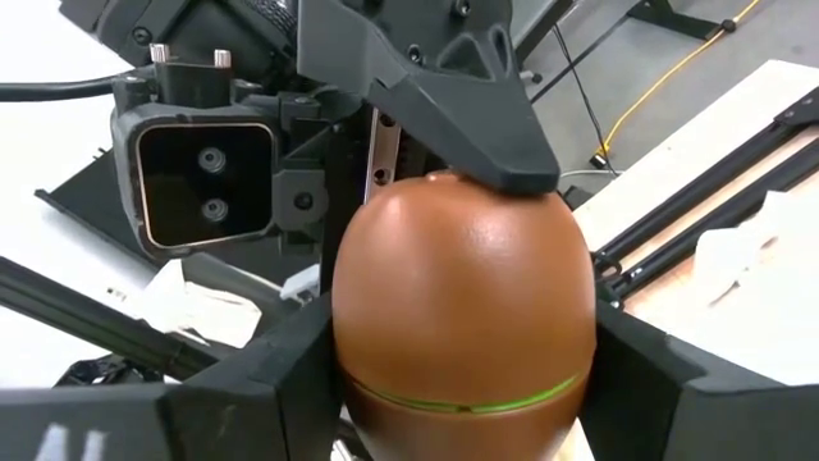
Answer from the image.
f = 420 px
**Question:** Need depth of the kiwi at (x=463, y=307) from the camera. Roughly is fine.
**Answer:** 0.06 meters

